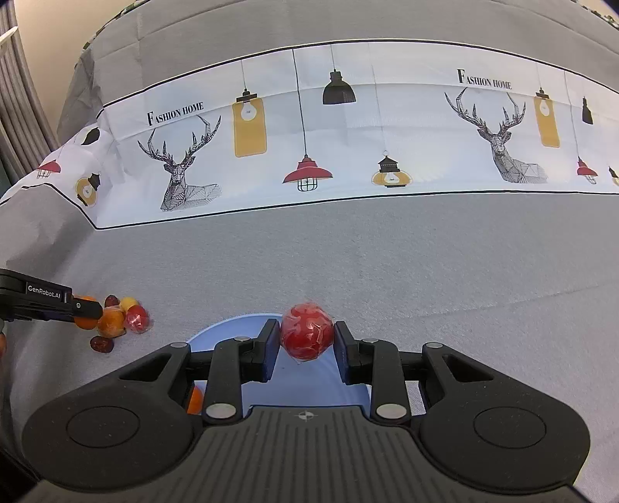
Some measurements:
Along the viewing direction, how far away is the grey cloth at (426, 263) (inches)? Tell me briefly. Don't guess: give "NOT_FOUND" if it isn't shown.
Around 12.6 inches.
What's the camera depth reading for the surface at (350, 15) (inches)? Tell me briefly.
Maybe 14.9 inches.
